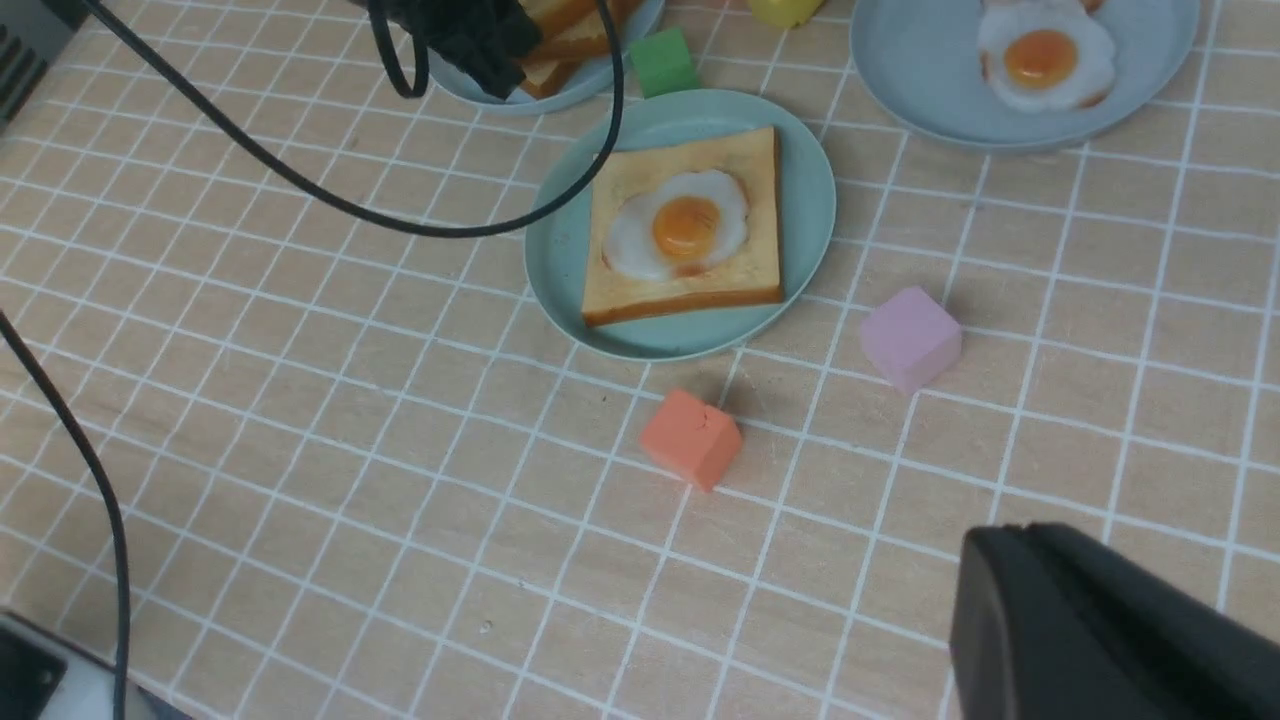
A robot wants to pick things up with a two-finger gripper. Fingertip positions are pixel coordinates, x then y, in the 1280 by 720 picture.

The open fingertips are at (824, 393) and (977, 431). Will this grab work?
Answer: No

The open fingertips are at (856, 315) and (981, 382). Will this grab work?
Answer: Yes

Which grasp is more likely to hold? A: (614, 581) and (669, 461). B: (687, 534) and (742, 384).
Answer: B

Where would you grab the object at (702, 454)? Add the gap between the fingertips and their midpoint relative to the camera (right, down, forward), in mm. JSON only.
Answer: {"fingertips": [[634, 483], [754, 404]], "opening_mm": 76, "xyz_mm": [19, 36, 480]}

